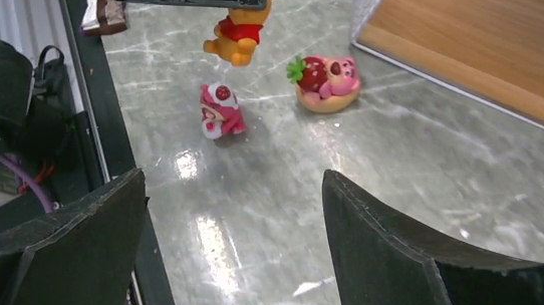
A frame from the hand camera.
- farther from camera (the orange-yellow bear toy near [235, 42] vs the small pink toy near [222, 119]): small pink toy
- the small pink toy near [222, 119] real width (m): 0.03
